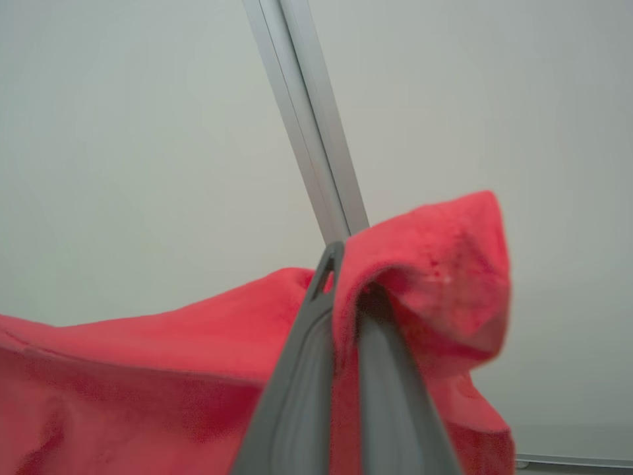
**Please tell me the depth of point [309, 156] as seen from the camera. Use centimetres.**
roughly 41.8 cm

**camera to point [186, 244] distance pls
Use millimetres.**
roughly 527 mm

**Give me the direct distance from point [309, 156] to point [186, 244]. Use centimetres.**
roughly 25.0 cm

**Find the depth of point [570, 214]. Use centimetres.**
roughly 33.8 cm

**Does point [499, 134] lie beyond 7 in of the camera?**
yes

